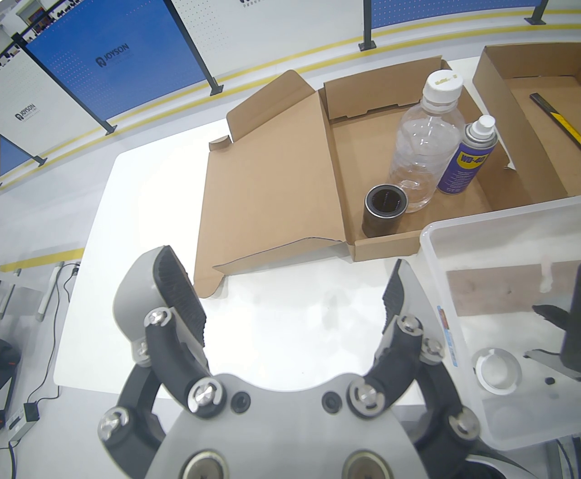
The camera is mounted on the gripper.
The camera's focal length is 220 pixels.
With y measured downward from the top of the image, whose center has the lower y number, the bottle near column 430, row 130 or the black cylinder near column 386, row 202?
The bottle.

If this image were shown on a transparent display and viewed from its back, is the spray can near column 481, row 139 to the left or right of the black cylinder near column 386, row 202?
Left.

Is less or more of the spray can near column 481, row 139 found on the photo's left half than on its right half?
Less.

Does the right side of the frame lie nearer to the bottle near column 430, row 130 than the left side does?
Yes.

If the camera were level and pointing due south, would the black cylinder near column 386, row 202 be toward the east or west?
West.

